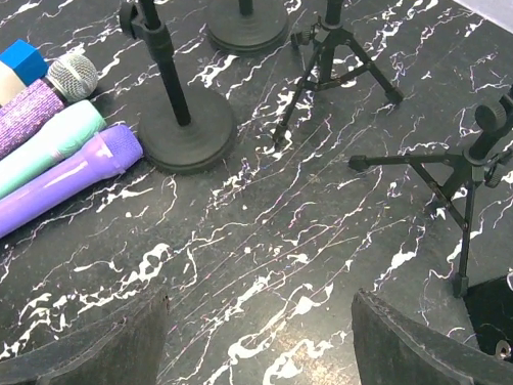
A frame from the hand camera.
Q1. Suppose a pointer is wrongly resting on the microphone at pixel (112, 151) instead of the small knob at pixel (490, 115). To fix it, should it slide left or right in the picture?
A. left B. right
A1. B.

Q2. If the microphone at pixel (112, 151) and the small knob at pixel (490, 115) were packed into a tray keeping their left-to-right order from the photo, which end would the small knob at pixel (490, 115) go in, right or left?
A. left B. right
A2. B.

